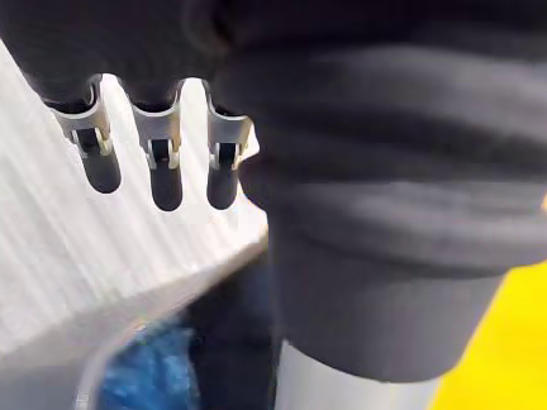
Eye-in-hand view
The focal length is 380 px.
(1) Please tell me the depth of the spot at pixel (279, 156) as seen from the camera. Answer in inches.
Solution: 2.6 inches.
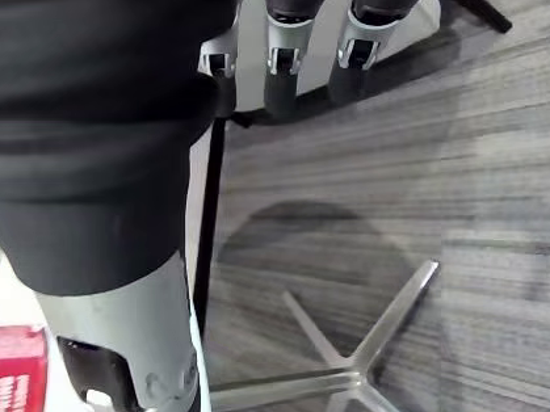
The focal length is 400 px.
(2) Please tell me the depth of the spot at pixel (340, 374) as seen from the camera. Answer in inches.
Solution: 27.1 inches.
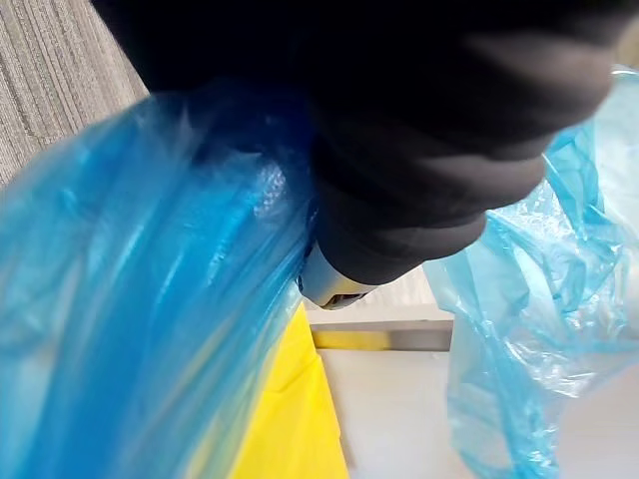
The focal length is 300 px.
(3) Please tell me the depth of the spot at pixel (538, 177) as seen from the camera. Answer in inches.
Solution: 2.8 inches.
